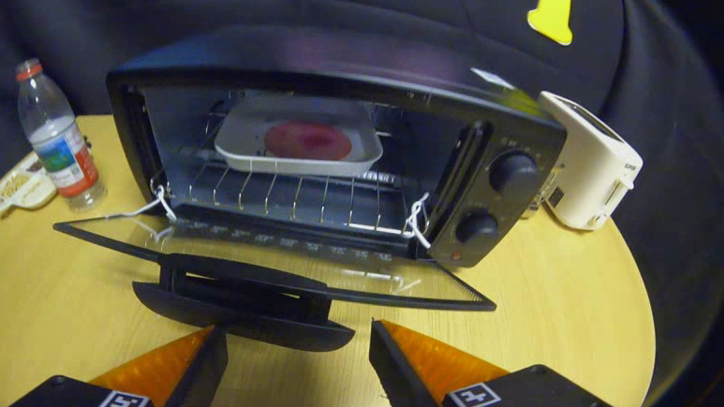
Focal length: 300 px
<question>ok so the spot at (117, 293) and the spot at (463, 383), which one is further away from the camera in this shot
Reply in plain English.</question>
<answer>That would be the spot at (117, 293).</answer>
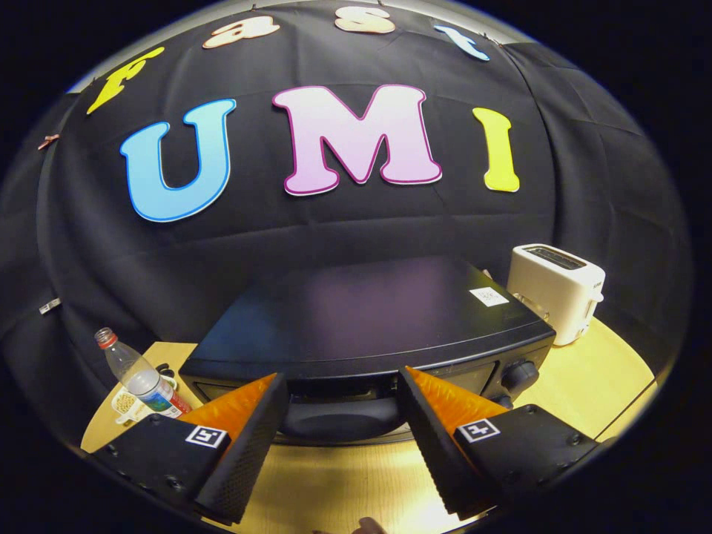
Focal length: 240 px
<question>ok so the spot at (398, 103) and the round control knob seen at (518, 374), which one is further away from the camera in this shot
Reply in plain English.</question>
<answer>That would be the spot at (398, 103).</answer>
